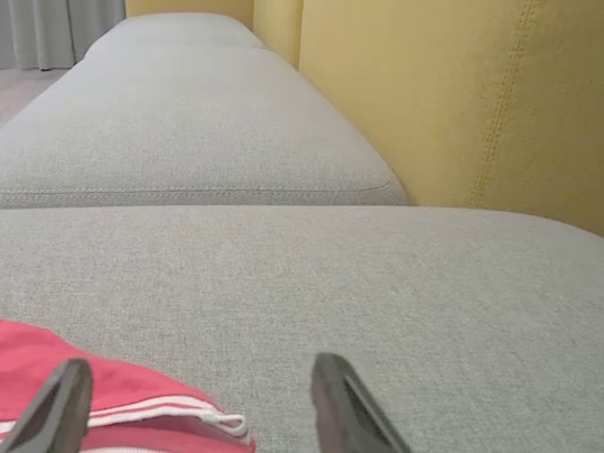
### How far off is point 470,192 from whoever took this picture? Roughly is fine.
66 cm

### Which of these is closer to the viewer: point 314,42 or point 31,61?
Point 314,42

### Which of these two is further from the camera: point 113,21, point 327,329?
Point 113,21

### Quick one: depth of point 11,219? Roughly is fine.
40 cm

